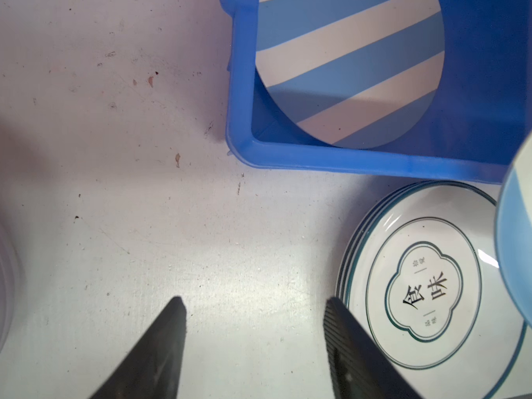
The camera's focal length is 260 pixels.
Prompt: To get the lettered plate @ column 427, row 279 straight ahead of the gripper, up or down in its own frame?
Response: Down

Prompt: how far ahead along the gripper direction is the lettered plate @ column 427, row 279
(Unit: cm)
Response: 11.7 cm

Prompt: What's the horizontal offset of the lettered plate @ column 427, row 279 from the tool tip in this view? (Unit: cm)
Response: Right by 16.9 cm

